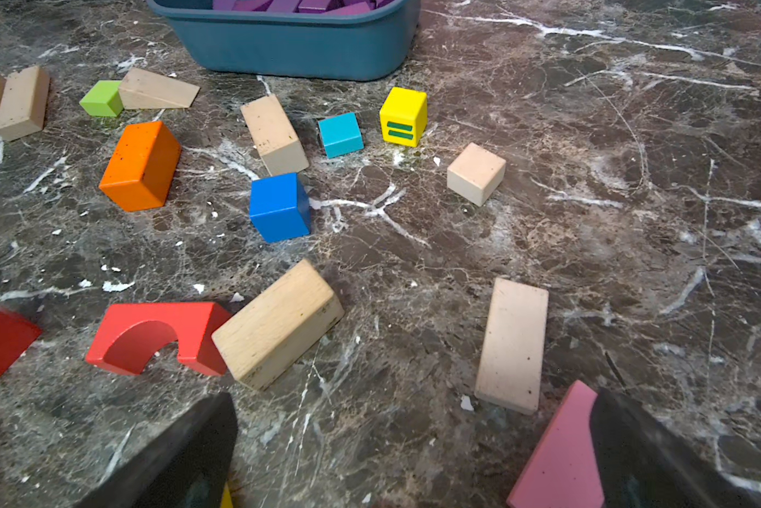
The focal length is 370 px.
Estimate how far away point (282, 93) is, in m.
0.342
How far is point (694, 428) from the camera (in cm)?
17.6
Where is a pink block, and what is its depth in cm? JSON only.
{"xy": [559, 494], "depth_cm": 15.4}
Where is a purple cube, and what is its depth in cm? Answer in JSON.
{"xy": [318, 2], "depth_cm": 36.5}
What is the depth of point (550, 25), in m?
0.369
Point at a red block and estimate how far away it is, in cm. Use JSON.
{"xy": [140, 328], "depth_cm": 19.7}
